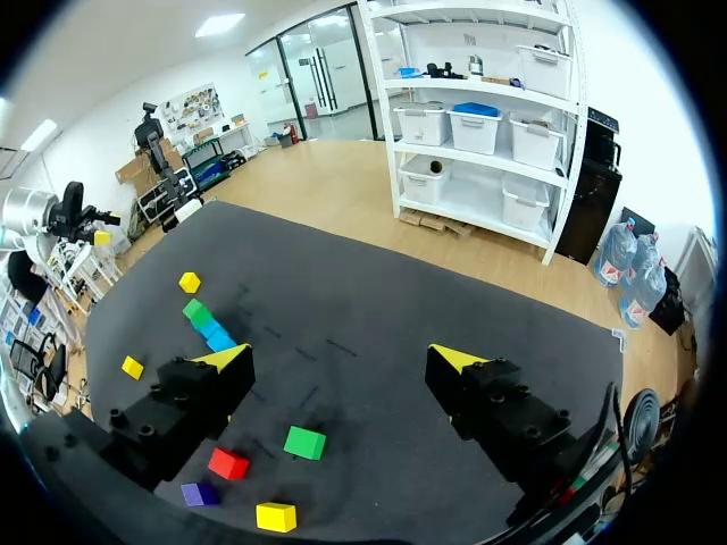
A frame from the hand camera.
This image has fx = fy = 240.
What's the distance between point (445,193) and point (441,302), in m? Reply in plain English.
Between point (445,193) and point (441,302), the distance is 1.4 m.
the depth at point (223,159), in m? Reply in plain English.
Point (223,159) is at a depth of 3.1 m.
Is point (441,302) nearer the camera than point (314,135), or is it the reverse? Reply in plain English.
Looking at point (441,302) and point (314,135), what sits nearer the lens is point (441,302).
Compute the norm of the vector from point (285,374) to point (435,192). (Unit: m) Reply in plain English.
The Euclidean distance from point (285,374) to point (435,192) measures 1.4 m.
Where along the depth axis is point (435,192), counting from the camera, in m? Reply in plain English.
Point (435,192) is at a depth of 1.4 m.
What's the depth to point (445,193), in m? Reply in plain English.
From the viewpoint of this photo, point (445,193) is 1.5 m away.
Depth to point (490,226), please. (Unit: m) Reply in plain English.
From the lens, point (490,226) is about 1.2 m away.
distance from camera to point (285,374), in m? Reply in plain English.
The range from the camera to point (285,374) is 0.3 m.
